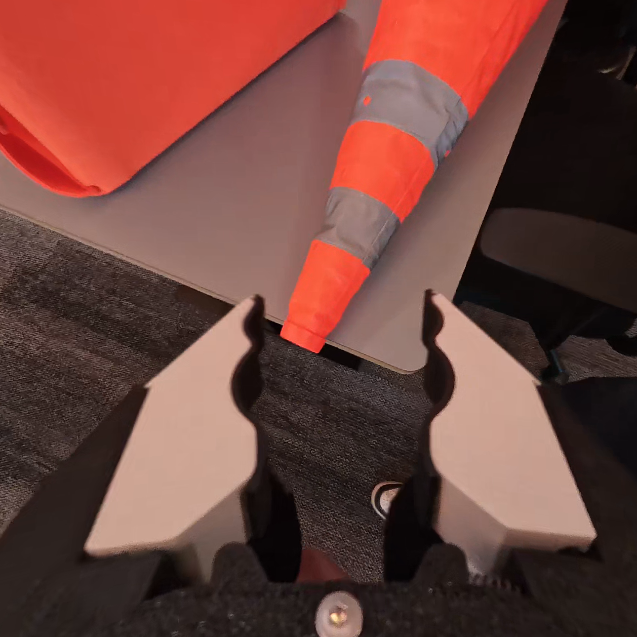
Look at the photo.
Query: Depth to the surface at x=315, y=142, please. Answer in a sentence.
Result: The camera sees the surface at x=315, y=142 at a depth of 20.6 inches.
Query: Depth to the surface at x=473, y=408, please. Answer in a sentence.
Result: The camera sees the surface at x=473, y=408 at a depth of 3.3 inches.
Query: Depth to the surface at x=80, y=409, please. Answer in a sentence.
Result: The camera sees the surface at x=80, y=409 at a depth of 46.1 inches.
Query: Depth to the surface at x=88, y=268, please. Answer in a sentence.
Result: The camera sees the surface at x=88, y=268 at a depth of 50.5 inches.
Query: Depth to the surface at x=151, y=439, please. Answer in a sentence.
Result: The camera sees the surface at x=151, y=439 at a depth of 3.2 inches.
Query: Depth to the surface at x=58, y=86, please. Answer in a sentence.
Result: The camera sees the surface at x=58, y=86 at a depth of 14.9 inches.
